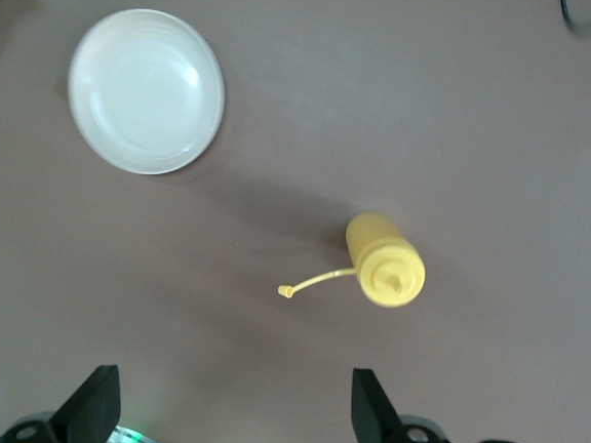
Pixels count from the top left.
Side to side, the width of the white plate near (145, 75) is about 203 millimeters.
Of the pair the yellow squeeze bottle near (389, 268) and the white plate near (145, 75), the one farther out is the white plate.
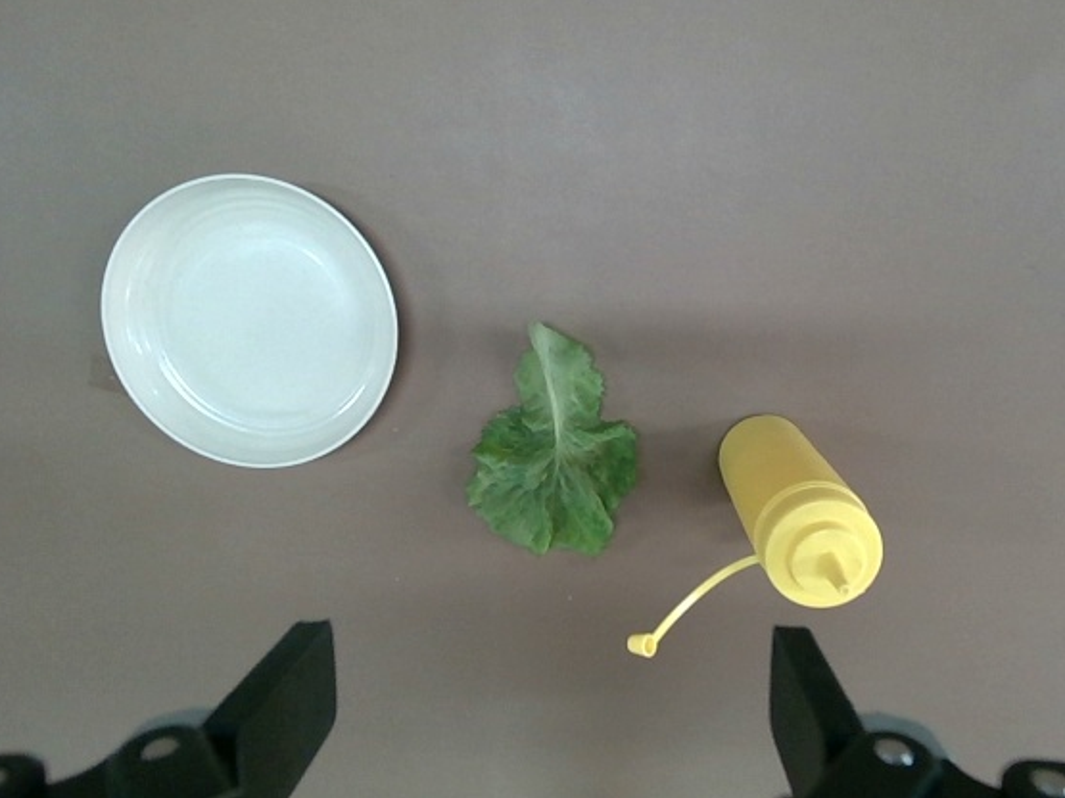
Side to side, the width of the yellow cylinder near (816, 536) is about 58 millimeters.
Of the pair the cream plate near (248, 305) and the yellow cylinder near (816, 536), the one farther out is the cream plate.
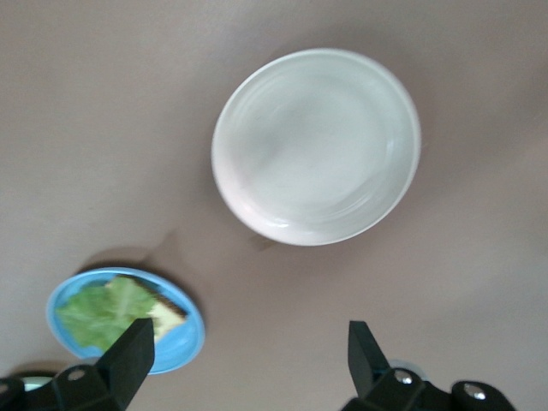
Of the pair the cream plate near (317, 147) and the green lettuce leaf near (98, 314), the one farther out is the green lettuce leaf.
